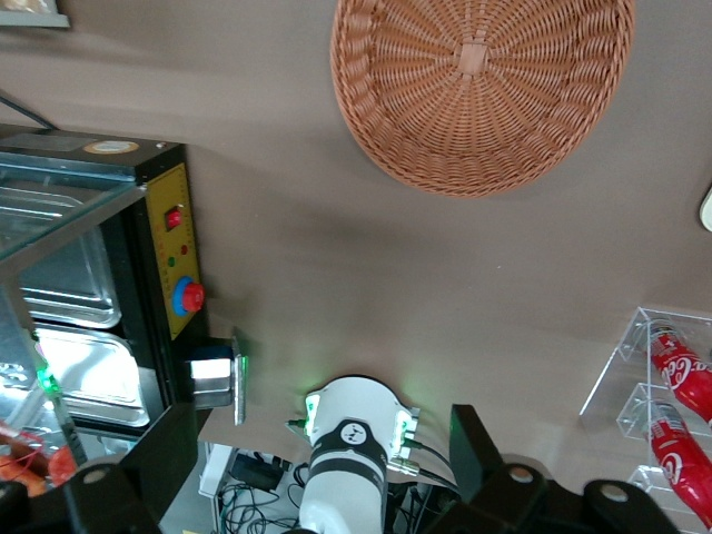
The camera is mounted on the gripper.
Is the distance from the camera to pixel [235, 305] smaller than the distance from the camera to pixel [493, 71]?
No
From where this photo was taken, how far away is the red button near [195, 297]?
24.6 in
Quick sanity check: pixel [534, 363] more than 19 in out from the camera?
Yes
